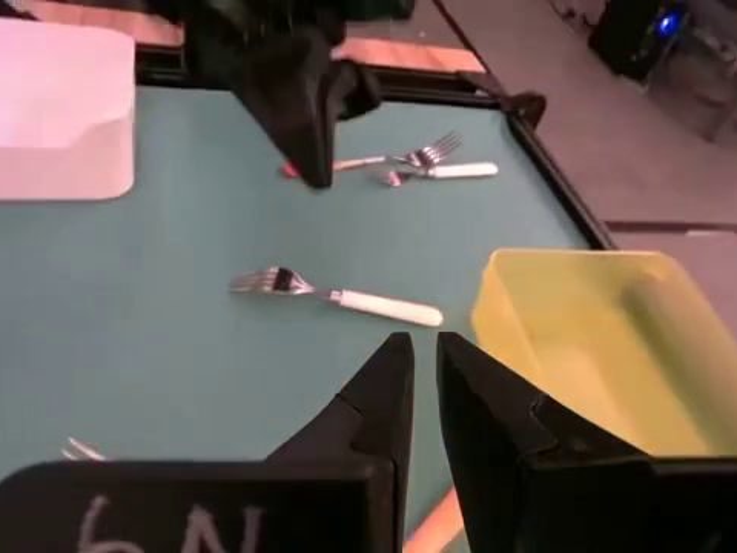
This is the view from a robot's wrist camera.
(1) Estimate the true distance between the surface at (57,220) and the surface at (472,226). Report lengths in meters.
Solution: 0.361
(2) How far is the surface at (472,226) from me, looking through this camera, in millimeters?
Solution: 500
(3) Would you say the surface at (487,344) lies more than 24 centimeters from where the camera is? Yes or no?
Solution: yes
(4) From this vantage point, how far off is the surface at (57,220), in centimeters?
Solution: 39.6
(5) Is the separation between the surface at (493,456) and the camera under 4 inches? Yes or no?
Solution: yes
